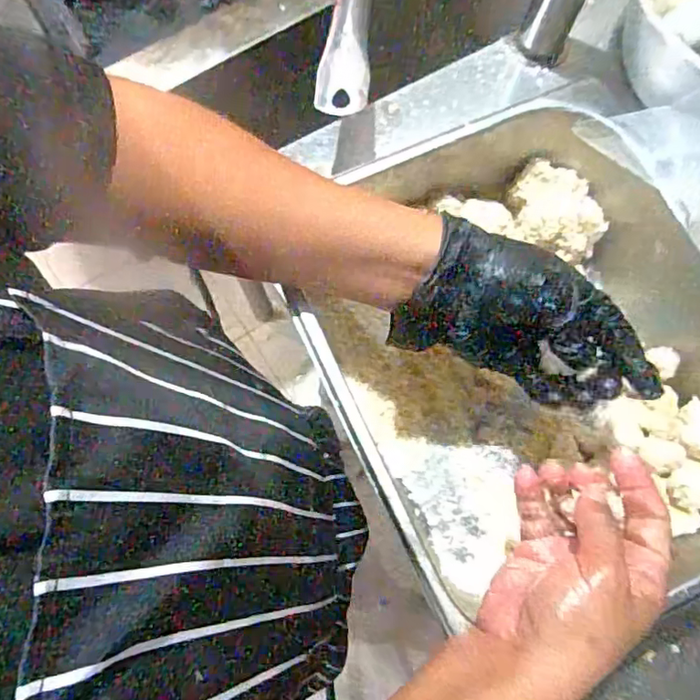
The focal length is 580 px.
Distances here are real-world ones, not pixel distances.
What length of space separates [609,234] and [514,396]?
0.15 meters

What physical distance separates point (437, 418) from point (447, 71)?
0.32 m

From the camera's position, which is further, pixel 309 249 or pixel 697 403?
pixel 697 403

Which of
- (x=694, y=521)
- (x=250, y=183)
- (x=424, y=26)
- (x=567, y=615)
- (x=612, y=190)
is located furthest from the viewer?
(x=424, y=26)

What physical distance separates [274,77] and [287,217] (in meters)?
0.37

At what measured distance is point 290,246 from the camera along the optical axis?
315 mm

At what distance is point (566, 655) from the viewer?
25.7 centimetres

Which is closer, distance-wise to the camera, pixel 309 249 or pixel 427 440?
pixel 309 249

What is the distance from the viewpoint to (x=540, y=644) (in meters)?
0.26

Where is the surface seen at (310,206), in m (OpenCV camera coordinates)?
(-0.021, -0.075, 0.310)

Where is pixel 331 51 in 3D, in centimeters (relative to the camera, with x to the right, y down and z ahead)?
(-1.3, -20.9, 42.1)

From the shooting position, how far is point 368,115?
1.747 feet

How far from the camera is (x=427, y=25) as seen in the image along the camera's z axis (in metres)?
0.67

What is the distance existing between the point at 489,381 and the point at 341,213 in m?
0.19

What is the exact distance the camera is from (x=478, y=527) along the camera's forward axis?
1.363 ft

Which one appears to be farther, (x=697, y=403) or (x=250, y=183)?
(x=697, y=403)

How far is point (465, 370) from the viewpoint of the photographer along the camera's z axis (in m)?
0.44

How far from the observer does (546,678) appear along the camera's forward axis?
254mm

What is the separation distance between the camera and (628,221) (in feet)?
1.45

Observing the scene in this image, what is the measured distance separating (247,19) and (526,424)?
1.524 feet

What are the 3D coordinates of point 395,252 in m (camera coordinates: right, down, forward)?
(0.025, -0.052, 0.320)

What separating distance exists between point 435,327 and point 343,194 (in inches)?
3.58

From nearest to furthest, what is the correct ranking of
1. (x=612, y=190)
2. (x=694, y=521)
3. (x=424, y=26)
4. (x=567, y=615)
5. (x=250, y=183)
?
(x=567, y=615), (x=250, y=183), (x=694, y=521), (x=612, y=190), (x=424, y=26)
